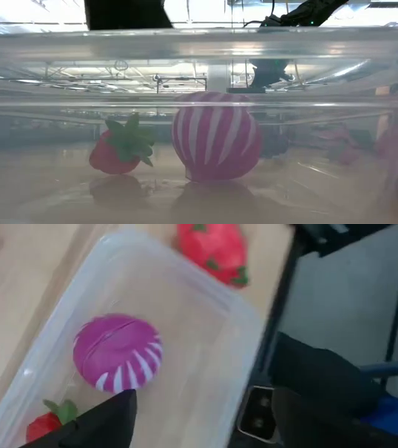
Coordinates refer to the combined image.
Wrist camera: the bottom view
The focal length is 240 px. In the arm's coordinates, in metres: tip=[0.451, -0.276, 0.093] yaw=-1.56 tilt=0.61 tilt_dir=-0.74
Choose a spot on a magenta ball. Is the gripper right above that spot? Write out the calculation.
Magenta ball: at (117, 363)
Spot straight below the gripper: (149, 392)
Error right in the image ≈ -0.033 m
Error up in the image ≈ 0.019 m
Image right, in the arm's axes = (cos(yaw), sin(yaw)) = (cos(-1.56), sin(-1.56)) = (0.011, -1.000)
Image up, in the arm's axes = (-sin(yaw), cos(yaw)) = (1.000, 0.011)
Move = error right · image right + error up · image up = -0.033 · (0.011, -1.000) + 0.019 · (1.000, 0.011) = (0.019, 0.033) m
Goal = tip + move = (0.451, -0.276) + (0.019, 0.033) = (0.470, -0.243) m
Length of the move = √(0.019² + 0.033²) = 0.038 m
Lined up (within 0.02 m)? 0.038 ≥ 0.02, so no
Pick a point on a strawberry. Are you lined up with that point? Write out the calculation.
Strawberry: at (46, 423)
Spot straight below the gripper: (149, 392)
Error right in the image ≈ -0.070 m
Error up in the image ≈ -0.017 m
Image right, in the arm's axes = (cos(yaw), sin(yaw)) = (cos(-1.56), sin(-1.56)) = (0.011, -1.000)
Image up, in the arm's axes = (-sin(yaw), cos(yaw)) = (1.000, 0.011)
Move = error right · image right + error up · image up = -0.070 · (0.011, -1.000) + (-0.017) · (1.000, 0.011) = (-0.018, 0.070) m
Goal = tip + move = (0.451, -0.276) + (-0.018, 0.070) = (0.433, -0.206) m
Length of the move = √((-0.018)² + 0.070²) = 0.072 m
Lined up (within 0.02 m)? 0.072 ≥ 0.02, so no
